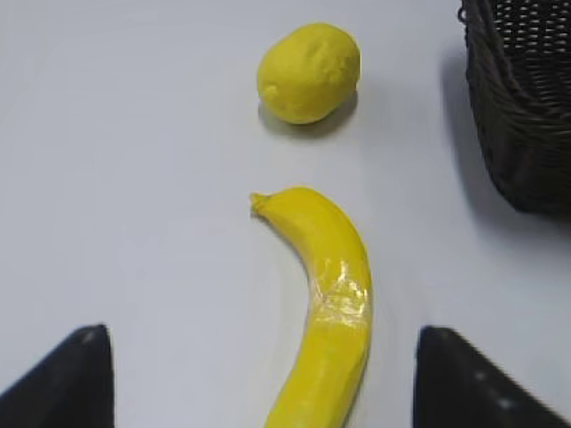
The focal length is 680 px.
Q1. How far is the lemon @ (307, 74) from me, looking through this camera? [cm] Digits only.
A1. 43.9

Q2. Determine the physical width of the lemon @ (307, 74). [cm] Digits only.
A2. 7.4

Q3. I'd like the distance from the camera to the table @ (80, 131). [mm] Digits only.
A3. 474

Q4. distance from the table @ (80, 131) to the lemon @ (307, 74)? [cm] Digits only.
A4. 16.1

